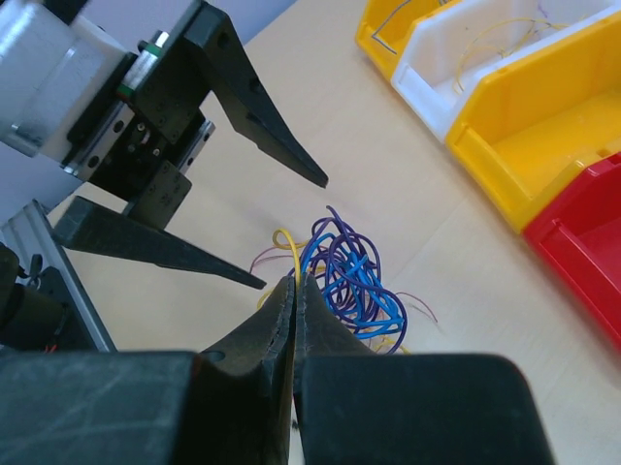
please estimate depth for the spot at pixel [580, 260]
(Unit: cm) 25.2
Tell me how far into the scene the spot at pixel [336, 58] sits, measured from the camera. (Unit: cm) 55.5
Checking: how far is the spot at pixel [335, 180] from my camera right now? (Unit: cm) 42.5
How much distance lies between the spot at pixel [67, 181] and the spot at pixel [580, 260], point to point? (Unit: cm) 72.6
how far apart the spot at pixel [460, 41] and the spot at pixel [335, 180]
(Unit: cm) 20.5
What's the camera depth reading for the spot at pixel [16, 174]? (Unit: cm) 59.7
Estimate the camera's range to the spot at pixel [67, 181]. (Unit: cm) 65.0
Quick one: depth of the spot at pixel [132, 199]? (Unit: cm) 21.6
